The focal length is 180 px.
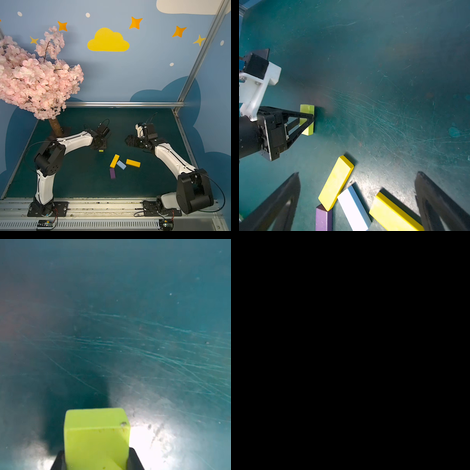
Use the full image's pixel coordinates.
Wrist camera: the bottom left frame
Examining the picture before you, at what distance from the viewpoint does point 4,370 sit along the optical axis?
0.297 ft

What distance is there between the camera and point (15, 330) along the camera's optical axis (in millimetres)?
89

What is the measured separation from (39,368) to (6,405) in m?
0.027

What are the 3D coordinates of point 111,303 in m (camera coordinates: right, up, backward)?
(-0.003, 0.026, -0.096)

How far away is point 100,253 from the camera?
9.1 centimetres

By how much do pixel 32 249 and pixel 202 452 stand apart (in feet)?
0.491

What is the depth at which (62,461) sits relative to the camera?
82 mm

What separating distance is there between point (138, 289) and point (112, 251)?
2.3cm

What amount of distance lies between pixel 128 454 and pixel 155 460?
3.7cm

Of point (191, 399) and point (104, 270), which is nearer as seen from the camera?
point (104, 270)

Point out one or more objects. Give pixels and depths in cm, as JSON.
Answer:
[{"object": "lime-green block", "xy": [96, 434], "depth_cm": 8.0}]

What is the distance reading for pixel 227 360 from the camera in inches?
4.50

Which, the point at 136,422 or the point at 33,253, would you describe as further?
the point at 136,422

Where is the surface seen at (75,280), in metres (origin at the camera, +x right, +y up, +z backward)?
(-0.021, 0.037, -0.091)

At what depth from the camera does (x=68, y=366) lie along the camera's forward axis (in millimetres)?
97

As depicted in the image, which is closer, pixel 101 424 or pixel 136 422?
pixel 101 424

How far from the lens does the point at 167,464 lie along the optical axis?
118 mm

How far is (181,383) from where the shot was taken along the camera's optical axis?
11.1cm
